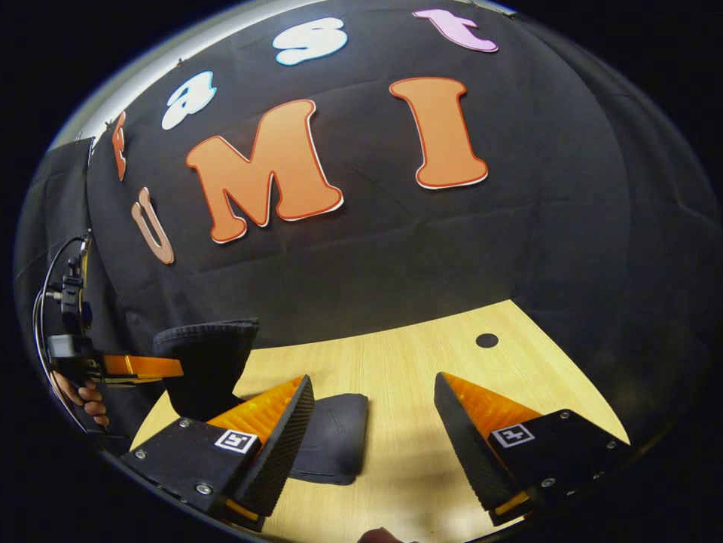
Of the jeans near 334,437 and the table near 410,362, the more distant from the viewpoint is the table.
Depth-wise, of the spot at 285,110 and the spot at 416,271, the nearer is the spot at 285,110.
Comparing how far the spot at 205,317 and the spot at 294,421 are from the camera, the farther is the spot at 205,317.
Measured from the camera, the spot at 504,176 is 17.7 in away.
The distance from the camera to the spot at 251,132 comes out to 16.5 in.
